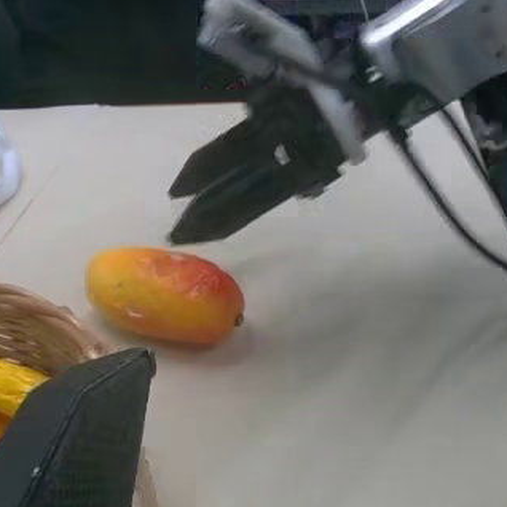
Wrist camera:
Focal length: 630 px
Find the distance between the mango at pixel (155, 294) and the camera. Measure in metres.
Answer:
About 0.358m
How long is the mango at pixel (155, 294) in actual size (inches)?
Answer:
About 3.8in
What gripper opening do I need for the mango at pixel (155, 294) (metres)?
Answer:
About 0.051m
